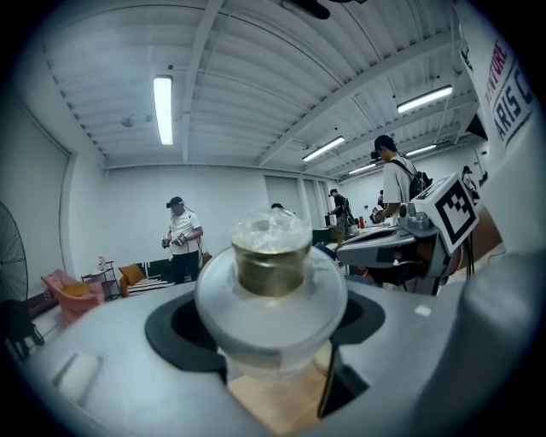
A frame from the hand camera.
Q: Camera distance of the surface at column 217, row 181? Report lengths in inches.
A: 118.9 in.
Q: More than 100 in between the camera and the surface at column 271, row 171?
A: Yep.
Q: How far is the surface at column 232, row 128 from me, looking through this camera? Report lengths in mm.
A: 2075 mm.
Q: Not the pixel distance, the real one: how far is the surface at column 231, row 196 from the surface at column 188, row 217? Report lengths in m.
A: 1.635 m.
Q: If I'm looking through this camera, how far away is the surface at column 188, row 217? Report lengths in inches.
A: 65.4 in.
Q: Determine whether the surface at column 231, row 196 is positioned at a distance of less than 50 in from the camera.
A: Nope.
